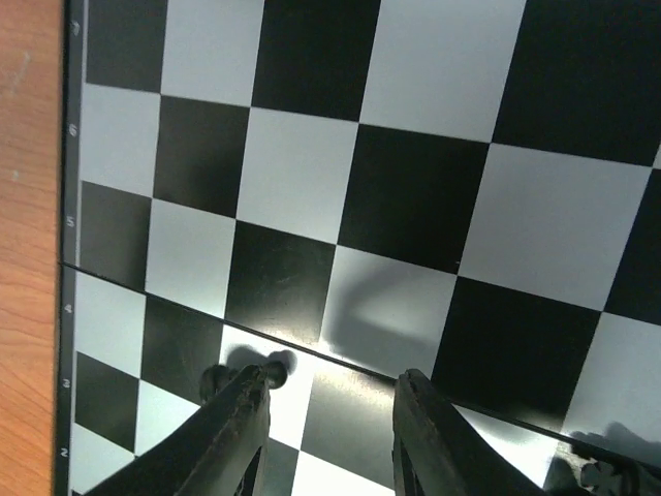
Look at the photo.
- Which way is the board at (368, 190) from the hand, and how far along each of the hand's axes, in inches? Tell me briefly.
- 0.3 inches right, 1.5 inches up and 1.1 inches forward in the gripper frame.
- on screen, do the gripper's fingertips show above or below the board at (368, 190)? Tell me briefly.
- In the image, the gripper's fingertips are below the board at (368, 190).
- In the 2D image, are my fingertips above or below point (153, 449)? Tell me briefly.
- In the 2D image, the fingertips are above point (153, 449).
